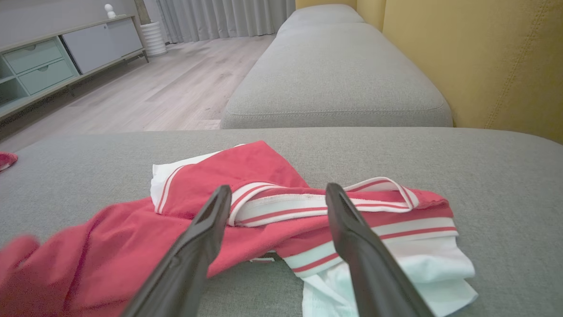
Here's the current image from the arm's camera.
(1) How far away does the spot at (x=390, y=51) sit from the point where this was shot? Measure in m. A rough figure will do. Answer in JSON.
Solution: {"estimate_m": 0.81}
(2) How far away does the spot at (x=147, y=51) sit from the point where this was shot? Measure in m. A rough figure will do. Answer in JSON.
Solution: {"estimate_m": 2.86}
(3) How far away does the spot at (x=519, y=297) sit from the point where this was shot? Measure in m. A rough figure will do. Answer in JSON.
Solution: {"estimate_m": 0.16}
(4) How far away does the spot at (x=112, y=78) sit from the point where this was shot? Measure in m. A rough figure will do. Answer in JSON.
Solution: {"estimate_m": 2.35}
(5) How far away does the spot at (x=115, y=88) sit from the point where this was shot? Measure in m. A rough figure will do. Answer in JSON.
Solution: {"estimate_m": 2.06}
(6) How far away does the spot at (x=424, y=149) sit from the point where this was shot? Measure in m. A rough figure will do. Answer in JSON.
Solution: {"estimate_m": 0.32}
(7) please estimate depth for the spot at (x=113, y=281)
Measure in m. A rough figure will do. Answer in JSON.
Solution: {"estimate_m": 0.16}
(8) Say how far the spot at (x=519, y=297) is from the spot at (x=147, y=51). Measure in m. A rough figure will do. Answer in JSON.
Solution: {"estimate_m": 3.55}
